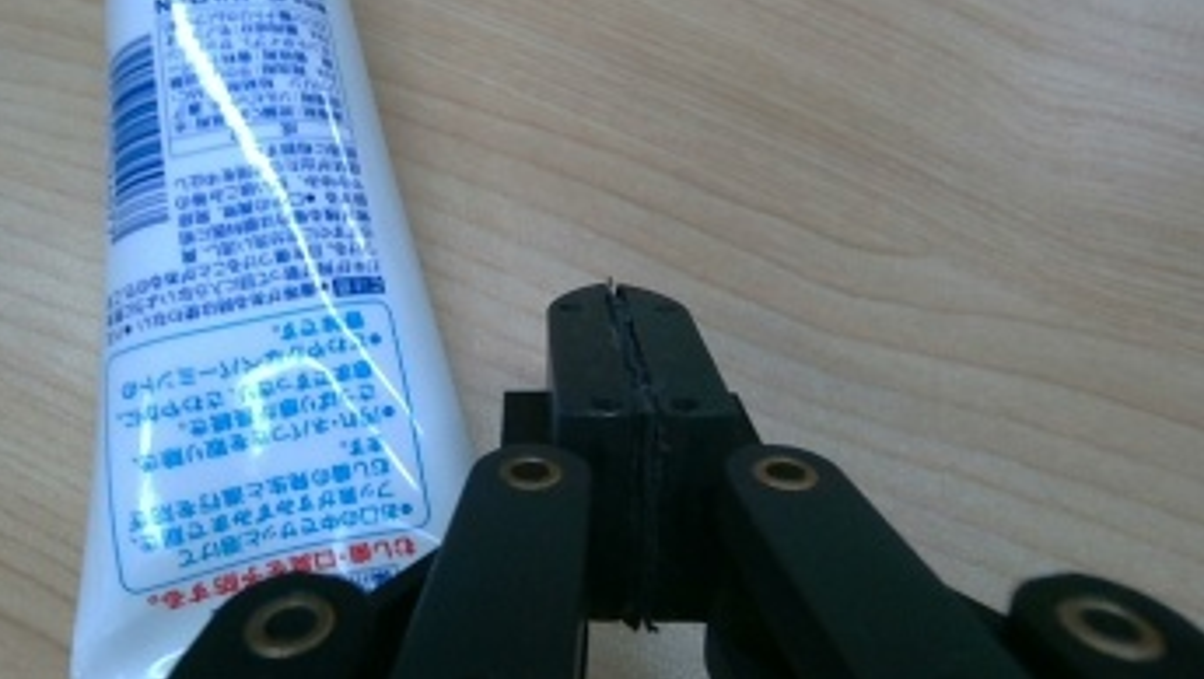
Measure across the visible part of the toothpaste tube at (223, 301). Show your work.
Actual span ~ 4.6 cm
Endpoints: (106, 296), (431, 312)
Span in the image = sqrt((431 - 106)**2 + (312 - 296)**2) = 325 px
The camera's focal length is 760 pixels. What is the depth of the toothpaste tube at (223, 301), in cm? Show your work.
Distance from the camera = focal length * actual span / span in the image = 760 * 4.6 / 325 = 10.8 cm
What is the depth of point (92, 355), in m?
0.128
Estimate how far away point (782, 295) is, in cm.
13.5
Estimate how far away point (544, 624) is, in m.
0.052
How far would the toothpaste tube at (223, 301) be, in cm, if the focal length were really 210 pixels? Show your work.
Distance from the camera = focal length * actual span / span in the image = 210 * 4.6 / 325 = 3.0 cm
